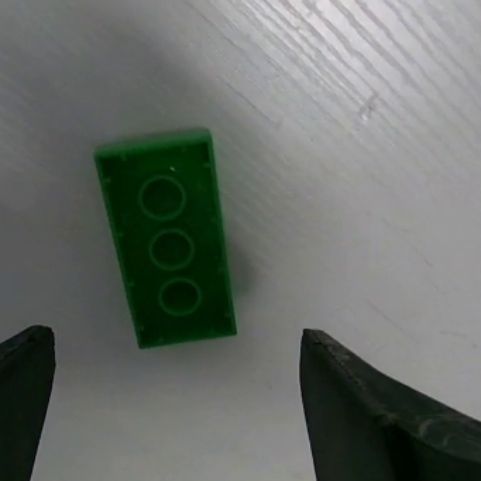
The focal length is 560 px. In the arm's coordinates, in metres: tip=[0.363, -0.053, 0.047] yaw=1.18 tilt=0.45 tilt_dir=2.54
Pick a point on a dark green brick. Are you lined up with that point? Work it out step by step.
Dark green brick: at (165, 239)
Going straight down, the gripper lands at: (169, 300)
Gap right in the picture: about -0.001 m
Gap up in the picture: about 0.020 m
Picture right, in the arm's axes = (cos(yaw), sin(yaw)) = (cos(1.18), sin(1.18)) = (0.381, 0.925)
Picture up, in the arm's axes = (-sin(yaw), cos(yaw)) = (-0.925, 0.381)
Move = gap right * picture right + gap up * picture up = -0.001 * (0.381, 0.925) + 0.020 * (-0.925, 0.381) = (-0.019, 0.007) m
Goal = tip + move = (0.363, -0.053) + (-0.019, 0.007) = (0.344, -0.046) m
Distance to move = sqrt((-0.019)^2 + 0.007^2) = 0.02025 m
Lined up (within 0.02 m)? 0.02025 >= 0.02, so no
